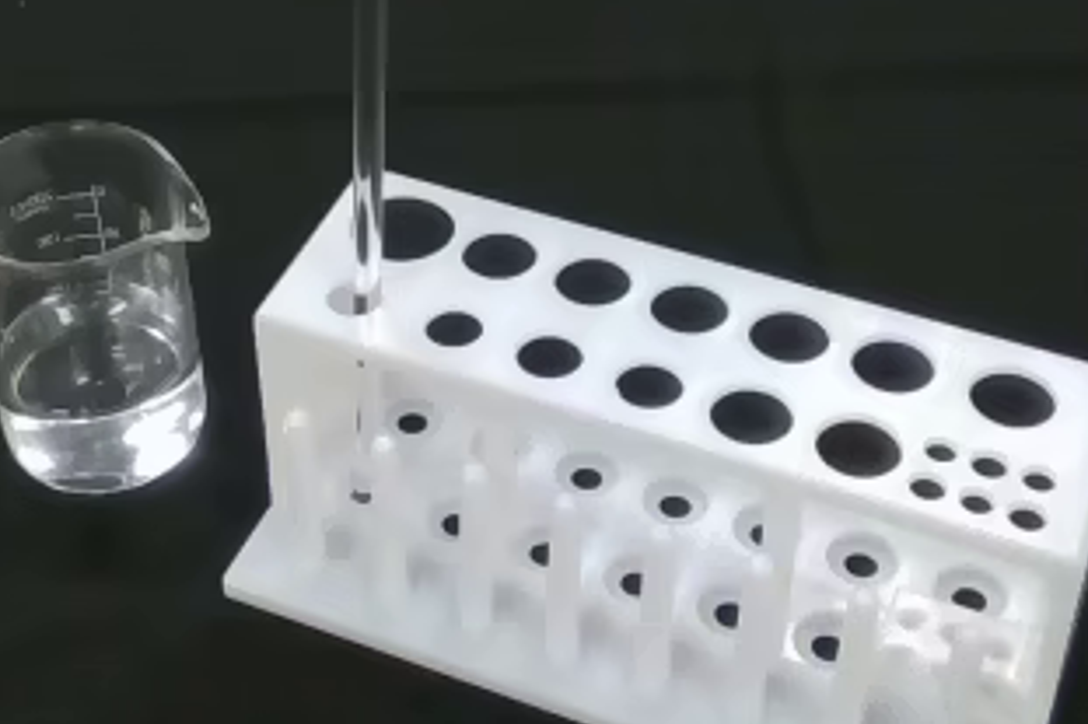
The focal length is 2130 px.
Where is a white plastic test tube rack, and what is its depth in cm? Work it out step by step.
Position in the image: (760, 526)
Opposite edges: (263, 403), (1069, 625)
Span in the image = √((1069 − 263)² + (625 − 403)²) = 836 px
Physical span ≈ 22.7 cm
Depth = focal length × physical span ÷ span in the image = 2130 × 22.7 ÷ 836 = 57.8 cm
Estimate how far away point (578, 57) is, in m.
0.827
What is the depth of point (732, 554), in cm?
56.9
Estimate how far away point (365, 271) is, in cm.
58.8
